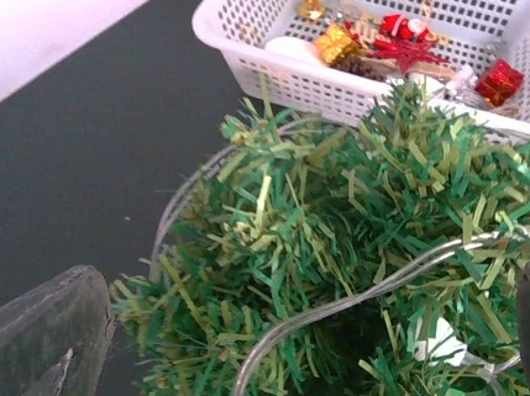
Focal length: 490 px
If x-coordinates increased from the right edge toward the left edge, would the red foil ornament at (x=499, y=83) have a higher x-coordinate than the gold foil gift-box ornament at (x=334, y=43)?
no
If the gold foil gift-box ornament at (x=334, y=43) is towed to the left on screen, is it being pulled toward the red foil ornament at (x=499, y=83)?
no
